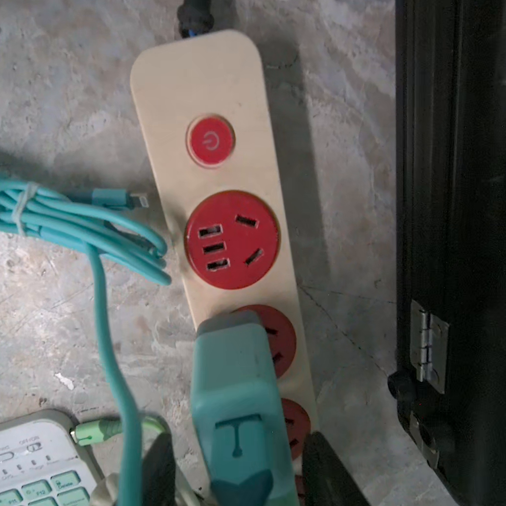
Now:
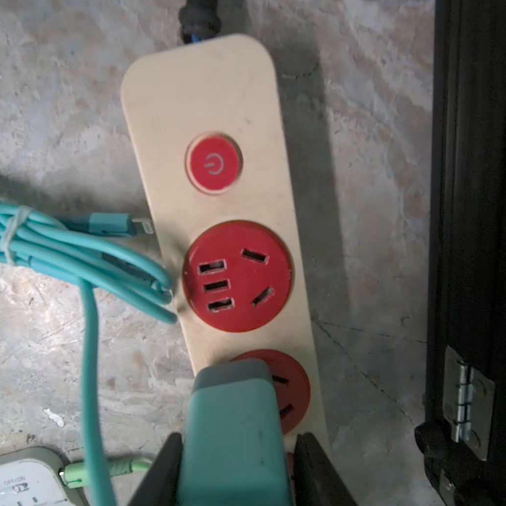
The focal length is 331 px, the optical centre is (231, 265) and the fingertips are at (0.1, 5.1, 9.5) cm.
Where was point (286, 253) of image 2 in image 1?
[274, 219]
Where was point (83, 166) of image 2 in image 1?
[91, 147]
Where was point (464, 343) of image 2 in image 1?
[424, 295]
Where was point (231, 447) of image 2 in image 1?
[229, 371]
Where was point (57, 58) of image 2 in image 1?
[67, 50]
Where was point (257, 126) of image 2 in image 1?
[247, 108]
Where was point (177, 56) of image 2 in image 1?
[177, 48]
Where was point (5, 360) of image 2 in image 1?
[19, 328]
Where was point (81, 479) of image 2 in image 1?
[91, 436]
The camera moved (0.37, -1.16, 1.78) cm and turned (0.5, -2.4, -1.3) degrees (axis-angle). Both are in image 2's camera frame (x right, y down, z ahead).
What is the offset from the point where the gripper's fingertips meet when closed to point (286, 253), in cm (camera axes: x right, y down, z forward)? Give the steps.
Match in image 1: (274, 219)
Lens distortion: small
Corrected for the turn = (274, 219) rotated by (-0.5, 2.4, 1.3) degrees = (289, 223)
Disparity in y = 223 - 253 = -30 px
Pixels from centre = 223 - 265 = -42 px
Depth = (focal length * move down - pixels from centre * move ahead) / disparity = (331 * (-1.16) - (-42) * 1.78) / (-30) = (-383.96 - (-74.76)) / (-30) = -309.2 / (-30) = 10.3 cm
Right of the camera = (x - centre x) * depth / focal length = (286 - 231) * 10.3 / 331 = 1.7 cm
Down from the camera = (y - centre y) * depth / focal length = (253 - 265) * 10.3 / 331 = -0.4 cm
Offset = (right, down, depth) - fingertips = (1.7, -0.4, 10.3) - (0.1, 5.1, 9.5) = (1.6, -5.5, 0.8) cm
Between the fingers? no
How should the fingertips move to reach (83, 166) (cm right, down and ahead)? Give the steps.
Match in image 1: (91, 147)
Lens distortion: small
Corrected for the turn = (91, 147) rotated by (-0.5, 2.4, 1.3) degrees = (110, 149)
Disparity in x = 110 - 83 = 27 px
Pixels from centre = 110 - 231 = -121 px
Depth = (focal length * move right - pixels from centre * move ahead) / disparity = (331 * 0.37 - (-121) * 1.78) / 27 = (122.47 - (-215.38)) / 27 = 337.85 / 27 = 12.5 cm
Right of the camera: about -5.6 cm
Down from the camera: about -3.5 cm
Offset = (right, down, depth) - fingertips = (-5.6, -3.5, 12.5) - (0.1, 5.1, 9.5) = (-5.7, -8.6, 3.0) cm
Between the fingers? no
